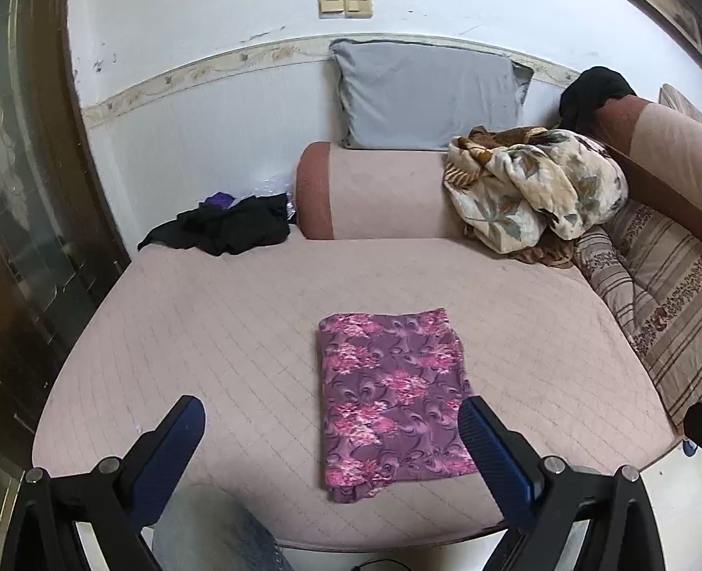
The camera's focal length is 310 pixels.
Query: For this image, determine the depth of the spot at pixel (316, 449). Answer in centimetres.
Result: 38.6
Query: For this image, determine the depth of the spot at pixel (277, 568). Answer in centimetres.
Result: 25.0
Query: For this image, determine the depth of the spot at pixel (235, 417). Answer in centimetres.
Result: 42.2
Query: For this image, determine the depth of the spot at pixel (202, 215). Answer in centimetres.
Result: 80.6
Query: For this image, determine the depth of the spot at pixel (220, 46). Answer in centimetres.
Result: 75.9
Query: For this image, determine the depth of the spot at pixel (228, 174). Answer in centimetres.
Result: 104.3
